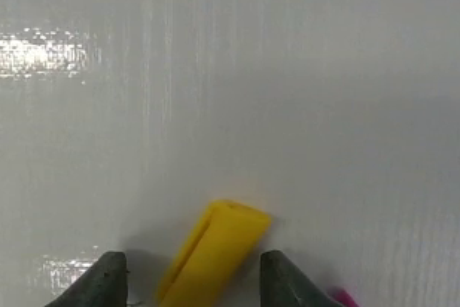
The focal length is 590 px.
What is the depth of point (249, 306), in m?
0.155
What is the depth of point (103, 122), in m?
0.141
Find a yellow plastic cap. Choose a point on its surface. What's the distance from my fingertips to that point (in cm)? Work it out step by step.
Where the fingertips would meet: at (192, 264), depth ≈ 15.0 cm
Yellow plastic cap: at (228, 230), depth ≈ 14.3 cm
Forward = object depth - fingertip depth = 14.3 - 15.0 = -0.7 cm
Right of the fingertips ≈ 0.9 cm
Down from the fingertips ≈ -0.9 cm
Distance = sqrt(forward^2 + right^2 + down^2) = sqrt((-0.7)^2 + 0.9^2 + (-0.9)^2) = 1.5 cm
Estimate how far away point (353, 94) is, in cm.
13.6
